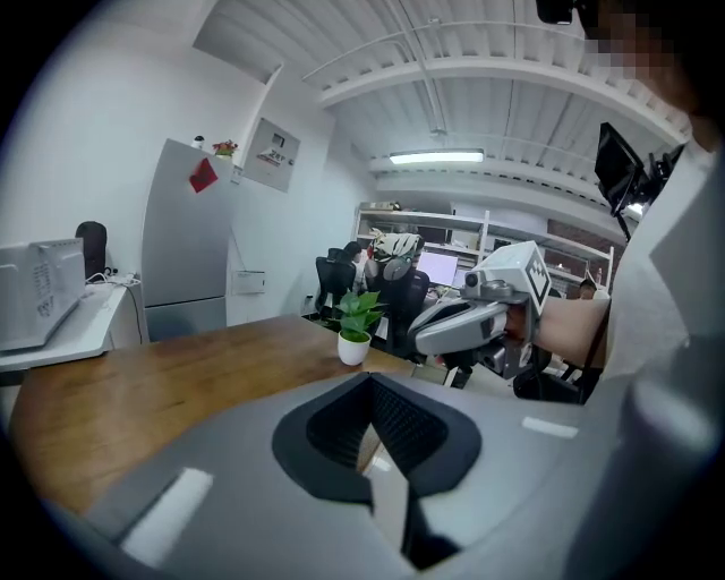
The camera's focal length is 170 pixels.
Locate a plant with one point.
(354, 330)
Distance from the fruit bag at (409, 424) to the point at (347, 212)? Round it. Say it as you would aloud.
No fruit bag visible
